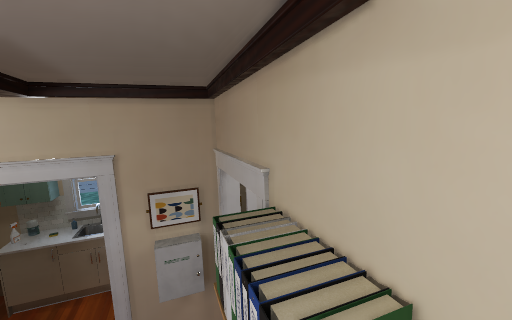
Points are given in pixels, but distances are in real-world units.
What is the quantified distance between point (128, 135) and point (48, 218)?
3.016 metres

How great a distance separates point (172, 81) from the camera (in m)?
1.638

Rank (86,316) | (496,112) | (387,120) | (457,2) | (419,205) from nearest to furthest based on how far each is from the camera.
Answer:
(496,112) < (457,2) < (419,205) < (387,120) < (86,316)

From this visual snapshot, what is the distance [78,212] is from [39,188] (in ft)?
2.091

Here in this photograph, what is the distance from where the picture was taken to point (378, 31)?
451 mm

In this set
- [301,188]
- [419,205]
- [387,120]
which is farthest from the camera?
[301,188]

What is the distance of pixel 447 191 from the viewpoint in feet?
1.184

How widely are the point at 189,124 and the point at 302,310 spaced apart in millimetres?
1731

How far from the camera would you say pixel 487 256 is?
0.321m

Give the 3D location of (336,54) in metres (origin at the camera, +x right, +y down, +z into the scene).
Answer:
(0.193, -0.253, 0.563)

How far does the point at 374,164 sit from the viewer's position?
1.592 feet

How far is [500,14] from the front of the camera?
0.949 feet

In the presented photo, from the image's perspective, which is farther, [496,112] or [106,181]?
[106,181]

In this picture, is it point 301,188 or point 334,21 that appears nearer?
point 334,21

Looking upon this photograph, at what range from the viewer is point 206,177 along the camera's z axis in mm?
2037

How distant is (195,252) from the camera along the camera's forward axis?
6.328ft

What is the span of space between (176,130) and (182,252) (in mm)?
984

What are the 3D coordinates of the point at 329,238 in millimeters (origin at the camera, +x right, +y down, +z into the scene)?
(203, 216, 648)

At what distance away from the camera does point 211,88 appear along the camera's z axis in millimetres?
1737

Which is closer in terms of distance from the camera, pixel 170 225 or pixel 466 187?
pixel 466 187

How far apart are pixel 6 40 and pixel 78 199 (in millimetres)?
3656

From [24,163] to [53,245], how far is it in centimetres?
222.7

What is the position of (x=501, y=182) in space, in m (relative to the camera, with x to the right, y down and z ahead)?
(0.314, 0.029, 0.301)
